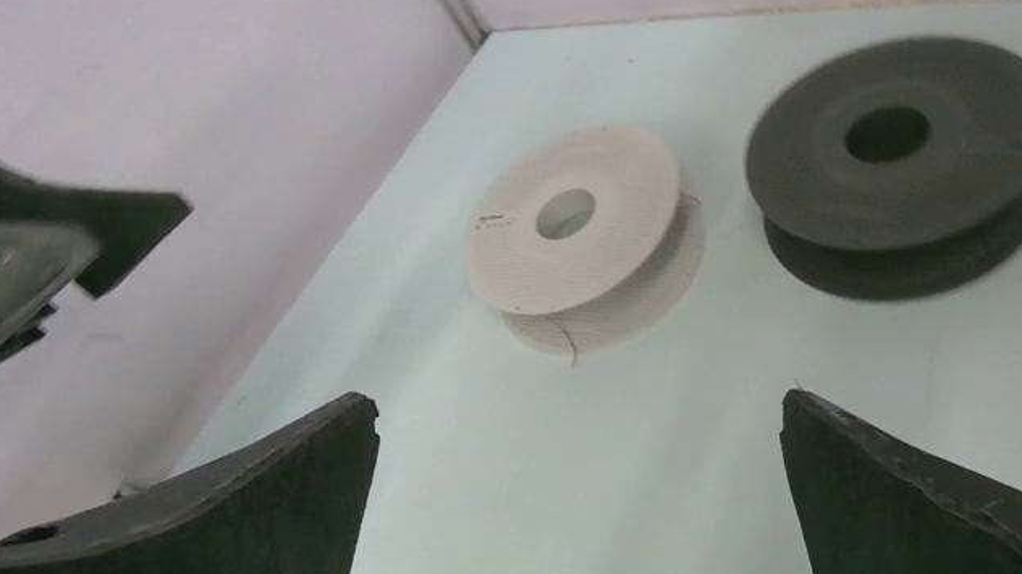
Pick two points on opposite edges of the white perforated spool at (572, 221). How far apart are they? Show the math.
Physical size ≈ 19.0 cm
Edge pixels: (467, 274), (677, 169)
Size in pixels = √((677 − 467)² + (274 − 169)²) = 235 px
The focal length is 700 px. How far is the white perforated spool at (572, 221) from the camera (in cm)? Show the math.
Depth = focal length × physical size ÷ size in pixels = 700 × 19.0 ÷ 235 = 56.6 cm
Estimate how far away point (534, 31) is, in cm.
88.8
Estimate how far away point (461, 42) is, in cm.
98.7
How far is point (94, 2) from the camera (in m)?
0.641
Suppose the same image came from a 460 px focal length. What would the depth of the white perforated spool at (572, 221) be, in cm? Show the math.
Depth = focal length × physical size ÷ size in pixels = 460 × 19.0 ÷ 235 = 37.2 cm
